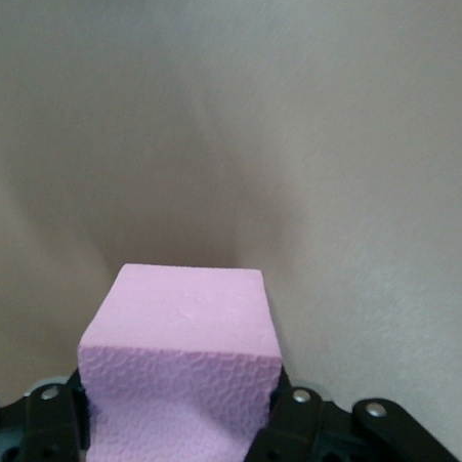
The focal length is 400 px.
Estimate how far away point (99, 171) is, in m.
0.209
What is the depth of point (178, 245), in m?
0.208
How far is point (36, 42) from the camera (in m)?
0.205
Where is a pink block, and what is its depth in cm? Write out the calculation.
Position in the image: (179, 353)
Edge pixels: (79, 363), (281, 363)
Span in pixels = 281 − 79 = 202 px
Actual span ≈ 6.1 cm
Depth = focal length × actual span / span in pixels = 400 × 6.1 / 202 = 12.1 cm
